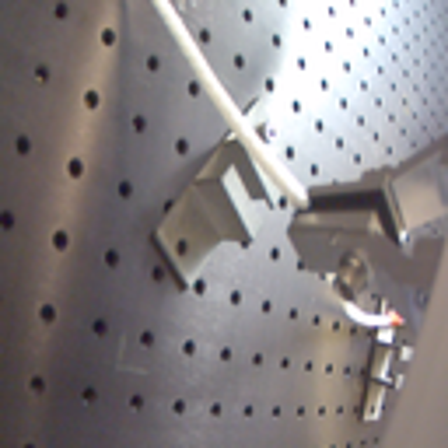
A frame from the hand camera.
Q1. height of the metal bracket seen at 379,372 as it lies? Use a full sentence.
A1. As it sits, the metal bracket seen at 379,372 is 1.1 in tall.

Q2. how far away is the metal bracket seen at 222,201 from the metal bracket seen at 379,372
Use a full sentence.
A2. The straight-line distance between the metal bracket seen at 379,372 and the metal bracket seen at 222,201 is 8.5 in.

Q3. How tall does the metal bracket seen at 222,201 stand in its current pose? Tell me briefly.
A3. The metal bracket seen at 222,201 stands 1.2 in high.

